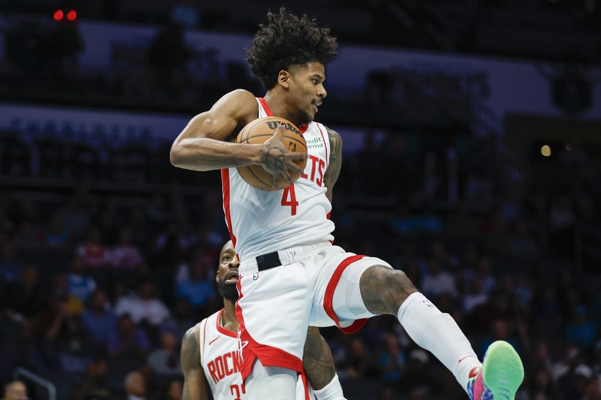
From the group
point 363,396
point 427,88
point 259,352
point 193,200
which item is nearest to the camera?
point 259,352

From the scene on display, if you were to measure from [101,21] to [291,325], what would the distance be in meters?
14.5

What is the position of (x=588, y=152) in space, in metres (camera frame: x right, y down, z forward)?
(6.63, -1.09, 21.59)

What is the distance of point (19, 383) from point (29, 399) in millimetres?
750

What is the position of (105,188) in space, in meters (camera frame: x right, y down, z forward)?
(-3.35, -0.19, 16.06)

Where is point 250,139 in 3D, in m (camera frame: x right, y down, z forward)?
(-0.25, -0.30, 4.74)

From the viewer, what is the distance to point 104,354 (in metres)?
11.6

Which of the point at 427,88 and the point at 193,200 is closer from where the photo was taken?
the point at 193,200

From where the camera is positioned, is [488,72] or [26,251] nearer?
[26,251]

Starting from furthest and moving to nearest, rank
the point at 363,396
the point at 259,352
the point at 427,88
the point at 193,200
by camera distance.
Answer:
the point at 427,88 → the point at 193,200 → the point at 363,396 → the point at 259,352

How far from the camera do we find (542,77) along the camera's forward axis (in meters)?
21.0

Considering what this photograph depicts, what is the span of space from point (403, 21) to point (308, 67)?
16.3 meters

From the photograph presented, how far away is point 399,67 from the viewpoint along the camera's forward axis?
1989 centimetres

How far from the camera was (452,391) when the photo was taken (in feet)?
40.7

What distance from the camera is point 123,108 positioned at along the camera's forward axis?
17268 millimetres

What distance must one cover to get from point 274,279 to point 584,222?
1412cm

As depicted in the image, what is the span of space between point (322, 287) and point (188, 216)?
35.3 feet

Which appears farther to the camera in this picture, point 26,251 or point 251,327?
point 26,251

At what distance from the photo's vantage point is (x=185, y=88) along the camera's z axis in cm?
1719

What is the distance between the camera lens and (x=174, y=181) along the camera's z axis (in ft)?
52.8

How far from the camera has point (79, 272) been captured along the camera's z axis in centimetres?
1246

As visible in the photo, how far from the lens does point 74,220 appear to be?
1409cm

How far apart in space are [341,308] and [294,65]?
1.38 m
